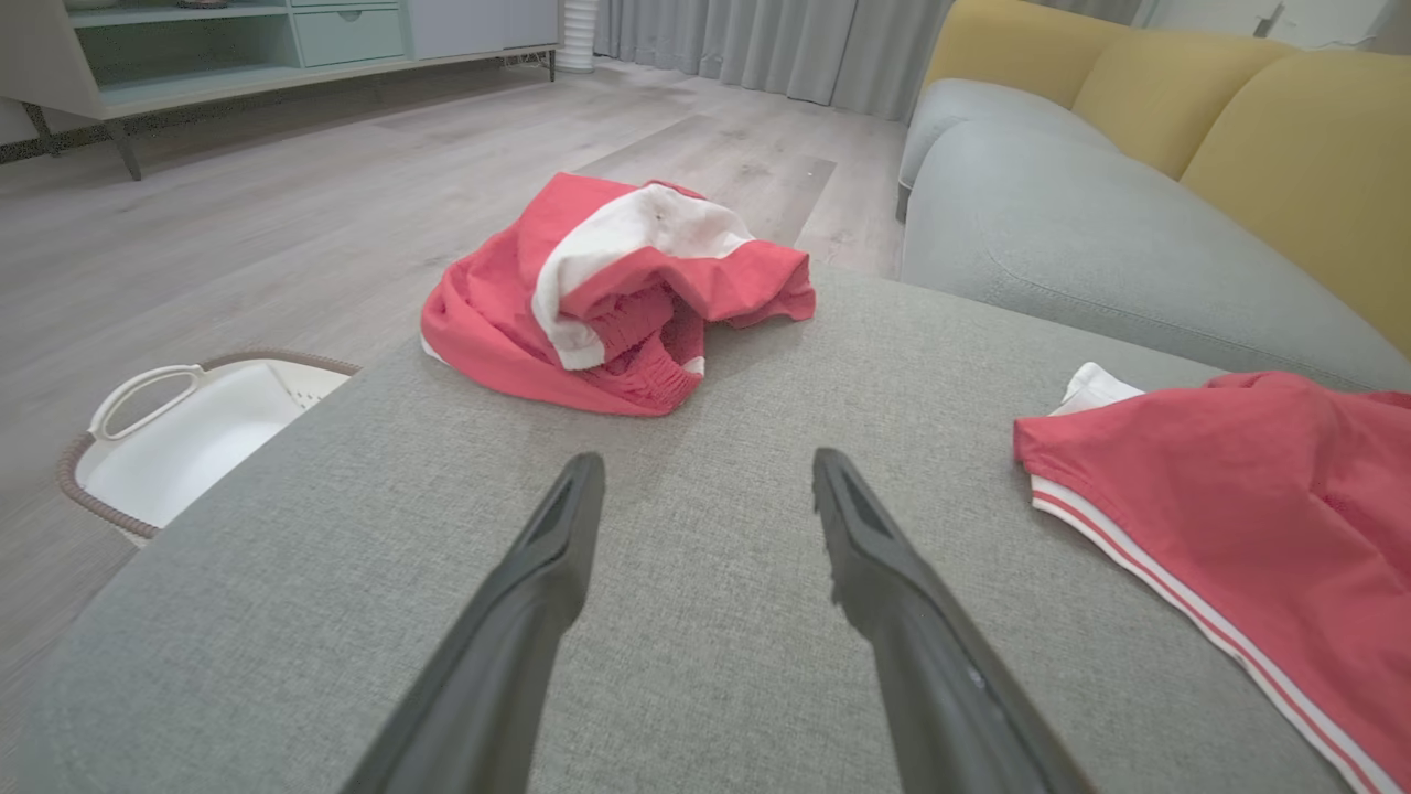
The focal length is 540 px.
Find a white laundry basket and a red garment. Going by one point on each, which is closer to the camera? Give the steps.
White laundry basket: pixel (139, 470), depth ≈ 48.9 cm
Red garment: pixel (566, 315), depth ≈ 21.1 cm
Compare the depths: 21.1 < 48.9
Answer: red garment
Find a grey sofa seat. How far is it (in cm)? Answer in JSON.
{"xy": [1061, 235], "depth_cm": 66.2}
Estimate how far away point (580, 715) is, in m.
0.163
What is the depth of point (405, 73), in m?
2.301
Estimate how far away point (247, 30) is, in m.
1.436
